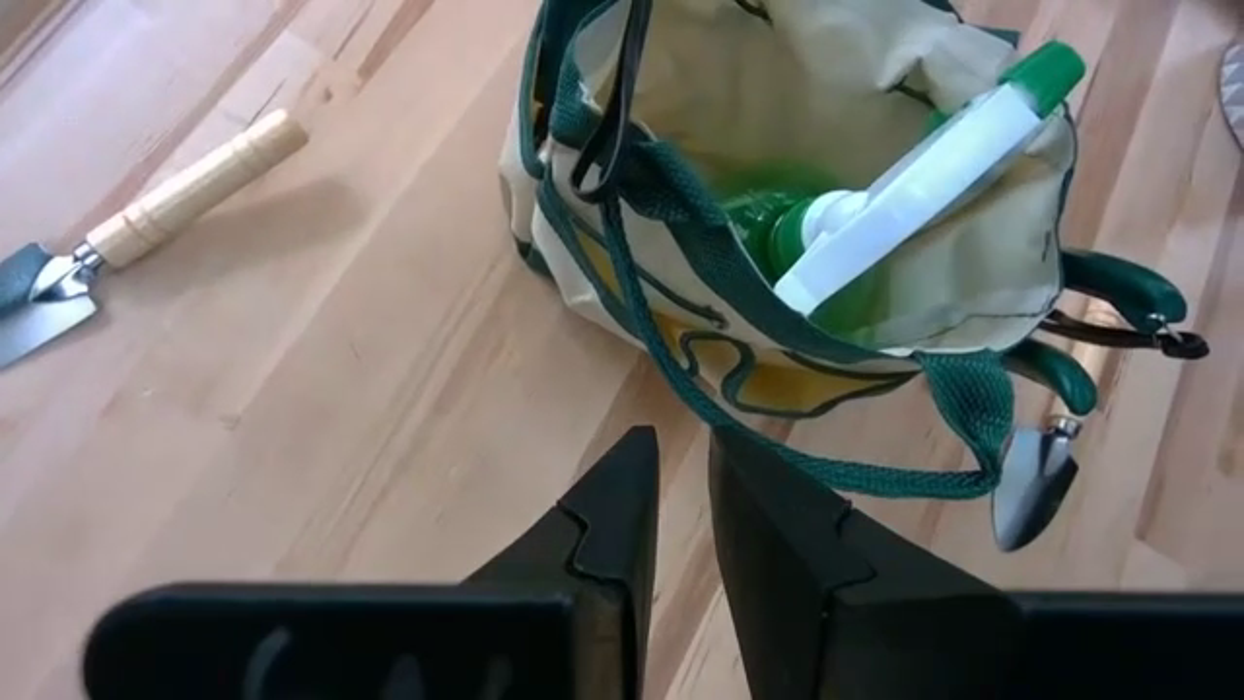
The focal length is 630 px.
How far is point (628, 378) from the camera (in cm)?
30.5
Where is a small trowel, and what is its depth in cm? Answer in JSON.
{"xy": [45, 280], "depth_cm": 24.5}
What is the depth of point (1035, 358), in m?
0.187
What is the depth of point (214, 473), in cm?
25.3
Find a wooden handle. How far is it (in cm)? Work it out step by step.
Location: (152, 220)
Edge pixels: (101, 254), (296, 123)
Apparent size = sqrt((296 - 101)**2 + (254 - 123)**2) = 235 px
Physical size ~ 9.1 cm
Distance = focal length * physical size / apparent size = 630 * 9.1 / 235 = 24.4 cm
